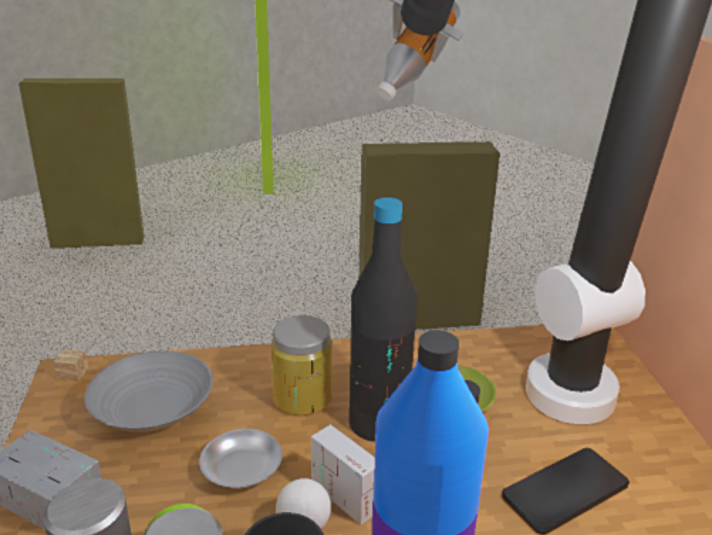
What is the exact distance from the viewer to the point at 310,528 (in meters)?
0.641

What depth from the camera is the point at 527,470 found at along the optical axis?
2.784 feet

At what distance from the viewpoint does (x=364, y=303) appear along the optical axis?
31.66 inches

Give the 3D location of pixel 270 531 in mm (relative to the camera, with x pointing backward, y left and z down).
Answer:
(-648, 74, 231)

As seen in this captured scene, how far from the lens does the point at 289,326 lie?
0.912 metres

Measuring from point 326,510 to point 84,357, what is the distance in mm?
436

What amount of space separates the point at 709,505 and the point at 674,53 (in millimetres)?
498

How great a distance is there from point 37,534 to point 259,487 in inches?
8.91

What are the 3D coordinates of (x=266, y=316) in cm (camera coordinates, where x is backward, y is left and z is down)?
(-268.6, 32.8, 18.0)

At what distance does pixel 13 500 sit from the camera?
0.778 metres

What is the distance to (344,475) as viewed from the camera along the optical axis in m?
0.769

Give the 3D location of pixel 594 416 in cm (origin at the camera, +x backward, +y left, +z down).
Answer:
(-90.9, -30.3, 18.8)

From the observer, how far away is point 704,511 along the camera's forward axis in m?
0.795

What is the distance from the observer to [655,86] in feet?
2.302

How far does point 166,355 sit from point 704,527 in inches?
26.95

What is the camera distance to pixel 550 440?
0.893m
